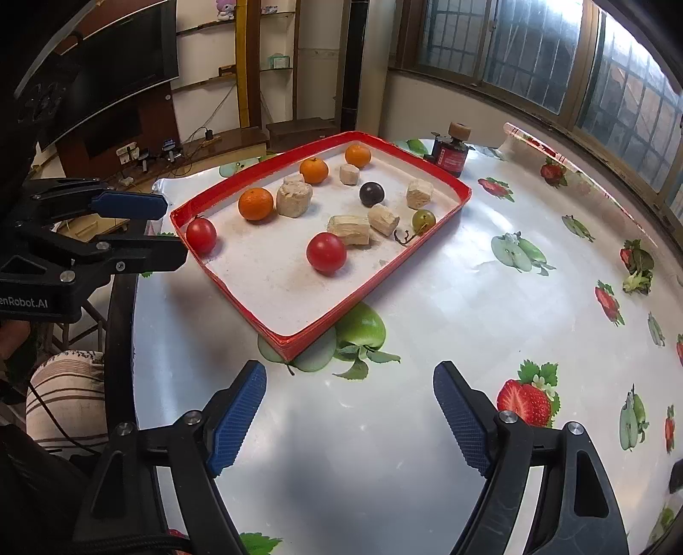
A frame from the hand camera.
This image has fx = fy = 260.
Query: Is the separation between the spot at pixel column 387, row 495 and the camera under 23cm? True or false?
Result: True
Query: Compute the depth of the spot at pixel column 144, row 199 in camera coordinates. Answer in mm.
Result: Close to 131mm.
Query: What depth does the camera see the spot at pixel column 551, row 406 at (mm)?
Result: I'd estimate 155mm.
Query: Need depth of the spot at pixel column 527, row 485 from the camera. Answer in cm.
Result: I'd estimate 11.7cm.
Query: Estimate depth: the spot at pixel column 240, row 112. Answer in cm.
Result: The camera is 151.7cm from the spot at pixel column 240, row 112.
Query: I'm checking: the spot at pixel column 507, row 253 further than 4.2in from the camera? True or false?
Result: True
